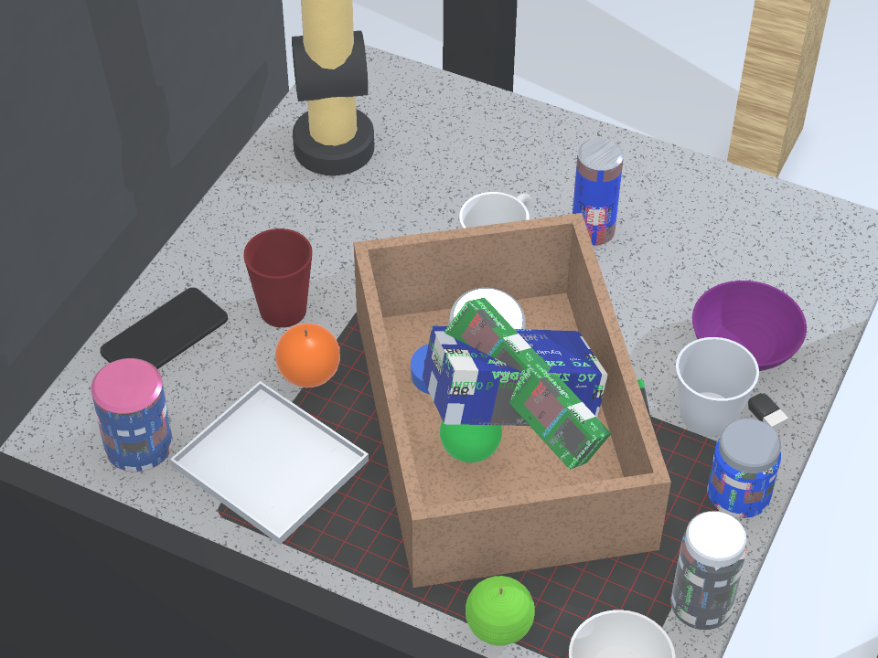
* **the phone at (167,330) camera depth:** 2.05 meters
* **lens-to-tray at (270,461) distance:** 1.93 meters
* **measured depth of the point at (273,171):** 2.23 meters
* **lens-to-bowl at (752,320) distance:** 2.06 meters
* **the can at (598,187) z distance from camera:** 2.07 meters
